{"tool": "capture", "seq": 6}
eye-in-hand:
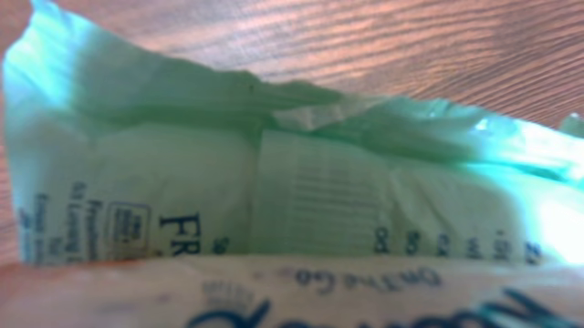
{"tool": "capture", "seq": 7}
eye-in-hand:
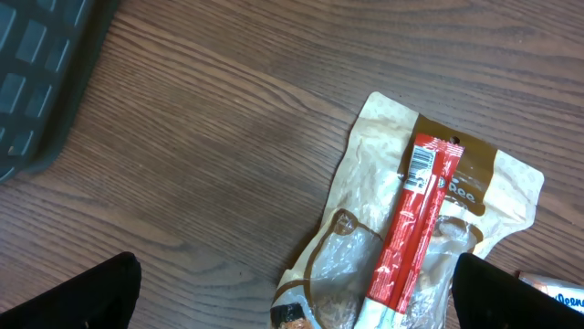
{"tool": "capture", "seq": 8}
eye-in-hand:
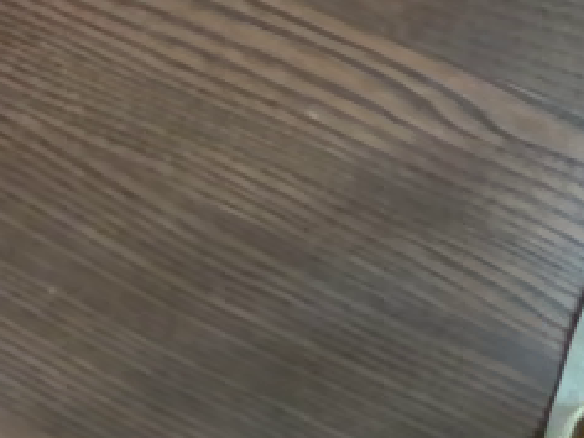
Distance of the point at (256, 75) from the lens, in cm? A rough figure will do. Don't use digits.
twenty-seven centimetres

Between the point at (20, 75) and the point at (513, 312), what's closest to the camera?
the point at (513, 312)

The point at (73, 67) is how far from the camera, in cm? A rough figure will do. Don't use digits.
twenty-nine centimetres

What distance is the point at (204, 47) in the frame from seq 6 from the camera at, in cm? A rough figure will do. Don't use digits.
sixteen centimetres

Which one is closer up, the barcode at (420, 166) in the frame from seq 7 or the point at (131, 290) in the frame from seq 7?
the point at (131, 290) in the frame from seq 7

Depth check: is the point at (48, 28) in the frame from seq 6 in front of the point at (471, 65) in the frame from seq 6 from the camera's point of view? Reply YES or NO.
YES

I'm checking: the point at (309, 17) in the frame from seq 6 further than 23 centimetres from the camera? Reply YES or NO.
NO

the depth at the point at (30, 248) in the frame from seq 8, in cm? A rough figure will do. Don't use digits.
twenty-nine centimetres

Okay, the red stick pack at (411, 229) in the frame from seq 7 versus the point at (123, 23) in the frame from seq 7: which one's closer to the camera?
the red stick pack at (411, 229) in the frame from seq 7

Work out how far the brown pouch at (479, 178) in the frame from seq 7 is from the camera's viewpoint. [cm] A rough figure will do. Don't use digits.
twenty-three centimetres

